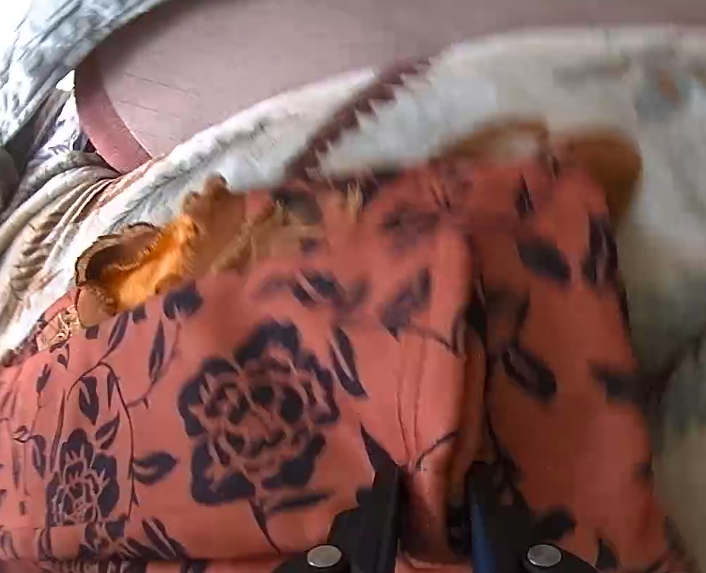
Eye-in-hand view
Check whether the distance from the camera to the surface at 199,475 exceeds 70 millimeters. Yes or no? Yes
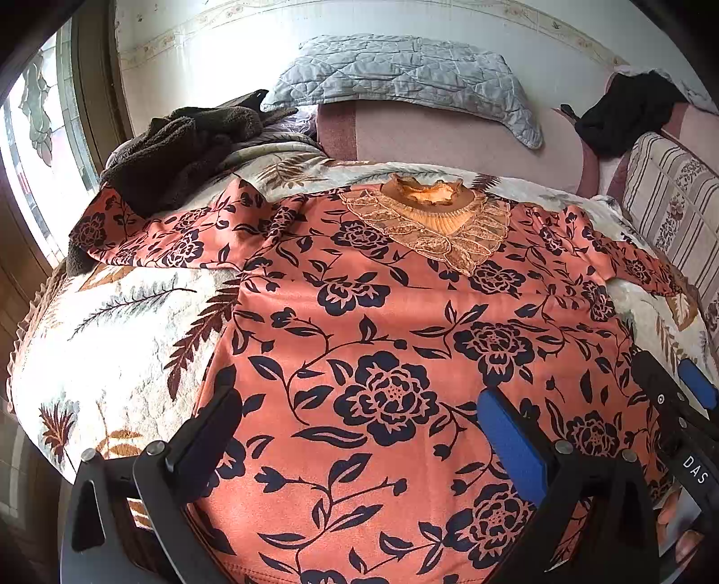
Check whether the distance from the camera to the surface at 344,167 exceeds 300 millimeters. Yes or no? Yes
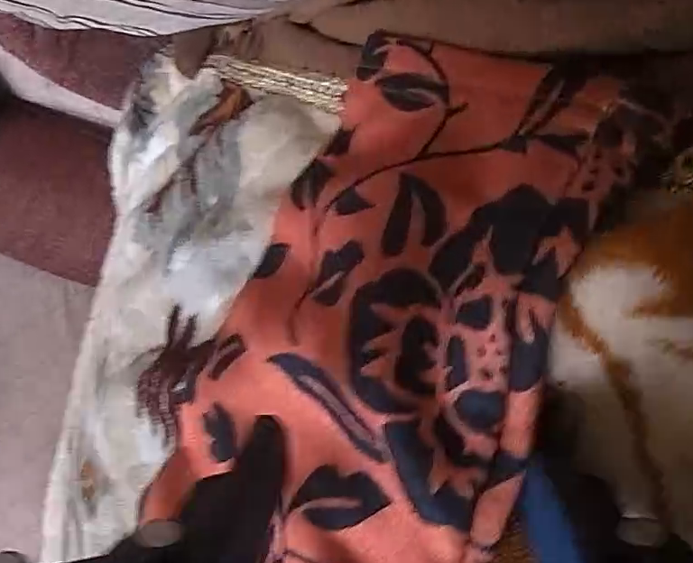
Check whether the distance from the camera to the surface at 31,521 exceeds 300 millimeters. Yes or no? Yes
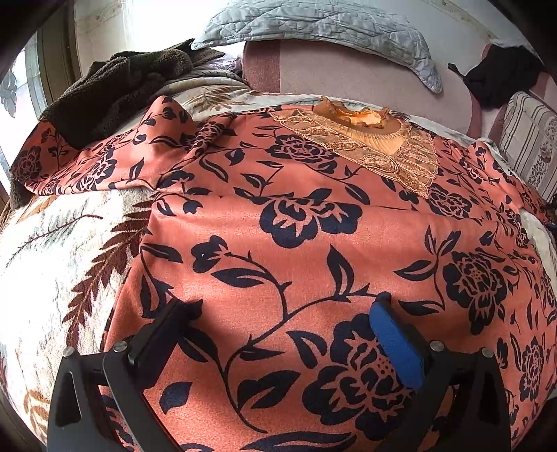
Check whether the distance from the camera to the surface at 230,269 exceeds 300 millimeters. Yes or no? No
